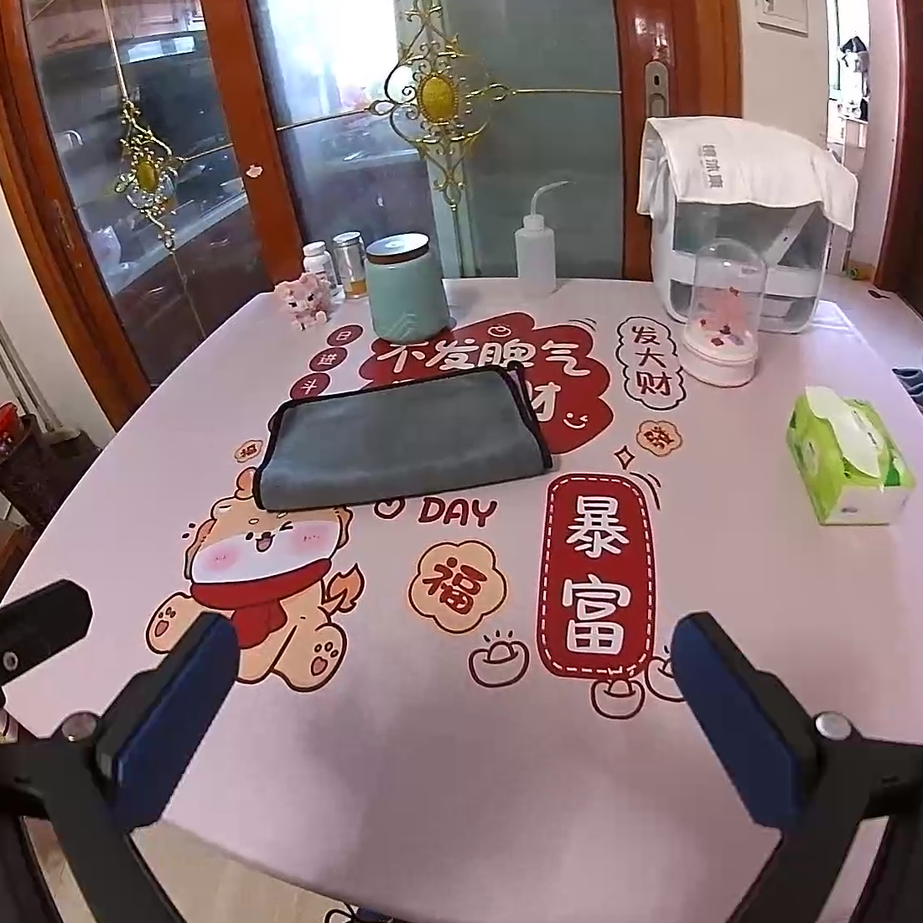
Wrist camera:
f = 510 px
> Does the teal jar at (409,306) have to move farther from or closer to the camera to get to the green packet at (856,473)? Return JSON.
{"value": "closer"}
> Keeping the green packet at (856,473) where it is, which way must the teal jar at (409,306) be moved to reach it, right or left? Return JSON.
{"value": "right"}
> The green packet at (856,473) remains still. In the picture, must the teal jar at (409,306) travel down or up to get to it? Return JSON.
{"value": "down"}
